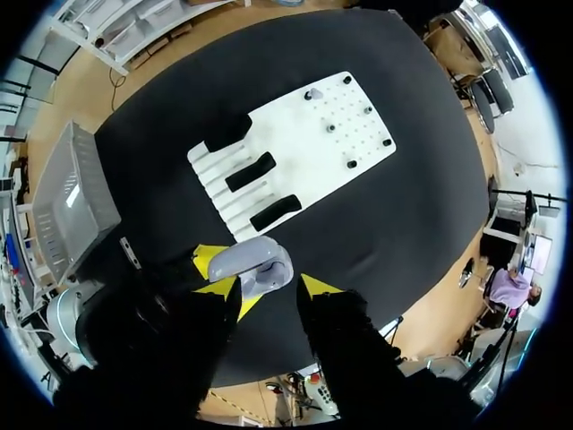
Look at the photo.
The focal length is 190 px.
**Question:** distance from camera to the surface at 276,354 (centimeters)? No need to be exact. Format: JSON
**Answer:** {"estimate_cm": 30}

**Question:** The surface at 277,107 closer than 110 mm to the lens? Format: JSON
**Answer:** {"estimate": false}

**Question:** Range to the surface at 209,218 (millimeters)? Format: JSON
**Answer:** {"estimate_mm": 266}

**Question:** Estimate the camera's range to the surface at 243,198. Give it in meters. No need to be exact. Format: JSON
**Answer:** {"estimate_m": 0.26}

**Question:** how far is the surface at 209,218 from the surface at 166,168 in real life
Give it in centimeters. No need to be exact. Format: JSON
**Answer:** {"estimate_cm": 10}

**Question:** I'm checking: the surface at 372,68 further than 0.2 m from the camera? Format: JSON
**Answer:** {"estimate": true}

